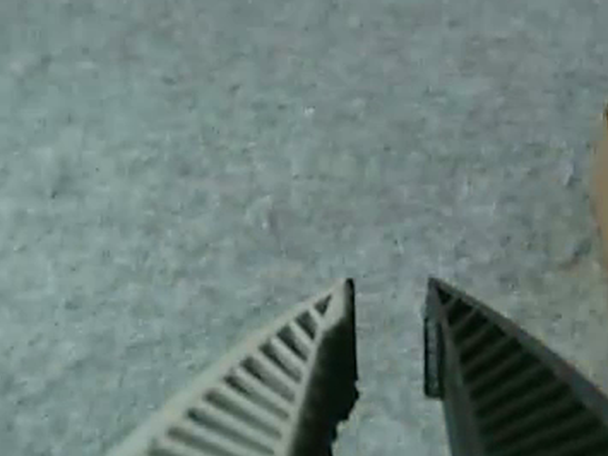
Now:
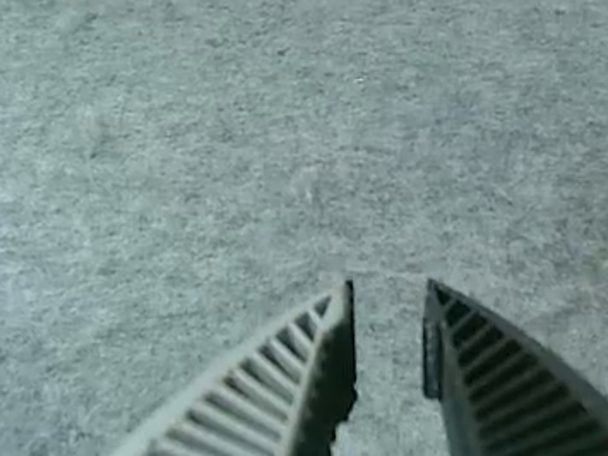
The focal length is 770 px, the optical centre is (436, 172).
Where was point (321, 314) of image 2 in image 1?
on the gripper
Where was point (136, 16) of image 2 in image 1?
[91, 57]
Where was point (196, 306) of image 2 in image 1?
[160, 335]
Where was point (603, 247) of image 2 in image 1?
[545, 260]
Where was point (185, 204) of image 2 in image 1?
[147, 238]
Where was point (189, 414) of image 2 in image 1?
on the gripper
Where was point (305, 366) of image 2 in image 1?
on the gripper
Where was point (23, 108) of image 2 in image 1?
out of view
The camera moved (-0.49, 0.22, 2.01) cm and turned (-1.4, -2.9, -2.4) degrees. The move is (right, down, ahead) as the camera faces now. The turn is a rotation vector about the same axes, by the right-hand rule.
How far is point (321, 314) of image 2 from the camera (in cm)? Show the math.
Same point in image 1: it moves with the camera, so can't triangulate
Depth ≈ 12.3 cm
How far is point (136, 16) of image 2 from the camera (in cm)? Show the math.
Same point in image 1: (91, 57)
Lens distortion: small
Corrected for the turn = (91, 57) rotated by (1.4, 2.9, 2.4) degrees = (141, 27)
Disparity in y = 27 − 16 = 11 px
Pixels from centre = 27 − 172 = -145 px
Depth = (focal length × move down − pixels from centre × move ahead) / disparity = (770 × 0.22 − (-145) × 2.01) / 11 = (169.4 − (-291.45)) / 11 = 460.85 / 11 = 41.9 cm
